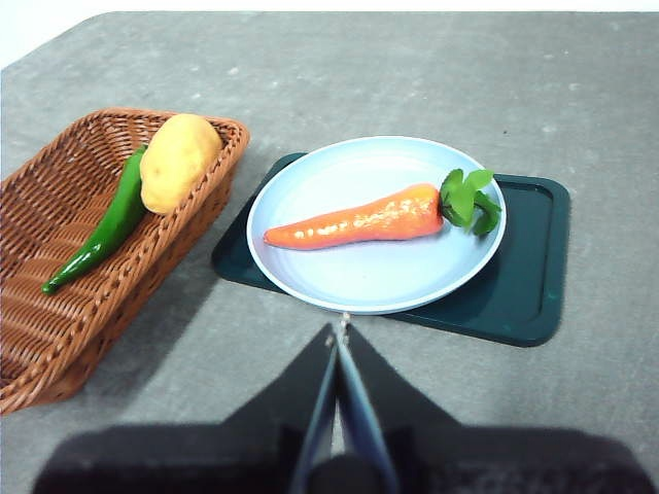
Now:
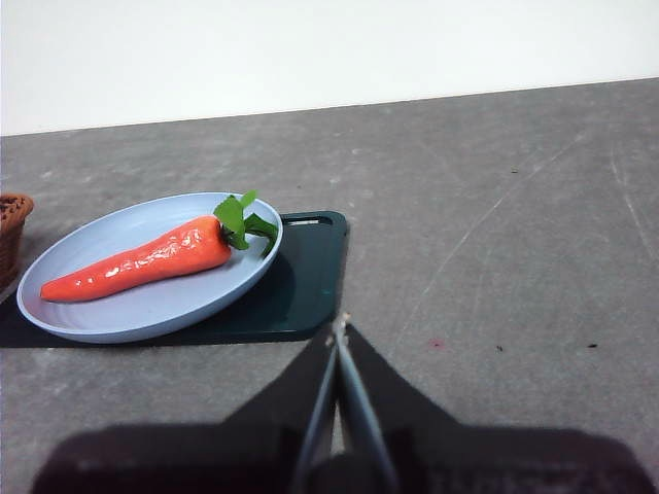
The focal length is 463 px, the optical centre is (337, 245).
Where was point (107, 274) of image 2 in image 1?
[326, 229]
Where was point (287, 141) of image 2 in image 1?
[487, 59]
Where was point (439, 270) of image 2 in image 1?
out of view
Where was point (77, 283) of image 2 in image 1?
[298, 234]
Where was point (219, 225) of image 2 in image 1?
[440, 197]
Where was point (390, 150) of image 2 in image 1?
[620, 93]
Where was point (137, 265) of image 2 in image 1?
[355, 226]
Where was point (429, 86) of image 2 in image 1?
out of view
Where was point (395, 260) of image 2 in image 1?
[629, 264]
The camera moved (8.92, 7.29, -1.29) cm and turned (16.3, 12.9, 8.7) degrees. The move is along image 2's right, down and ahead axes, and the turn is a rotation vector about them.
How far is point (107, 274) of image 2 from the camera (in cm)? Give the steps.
Same point in image 1: (326, 229)
Lens distortion: small
With the camera's turn undone = (326, 229) rotated by (-16.3, -12.9, -8.7) degrees = (225, 375)
Shift in x = 225 - 107 = 118 px
Pixels from centre = 225 - 337 = -112 px
Depth = (focal length * move right - pixels from centre * move ahead) / shift = (463 * 8.92 - (-112) * (-1.29)) / 118 = (4129.96 - 144.48) / 118 = 3985.48 / 118 = 33.8 cm
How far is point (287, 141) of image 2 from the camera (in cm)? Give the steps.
Same point in image 1: (487, 59)
Lens distortion: small
With the camera's turn undone = (487, 59) rotated by (-16.3, -12.9, -8.7) degrees = (354, 193)
Shift in x = 354 - 287 = 67 px
Pixels from centre = 354 - 337 = 17 px
Depth = (focal length * move right - pixels from centre * move ahead) / shift = (463 * 8.92 - 17 * (-1.29)) / 67 = (4129.96 - (-21.93)) / 67 = 4151.89 / 67 = 62.0 cm
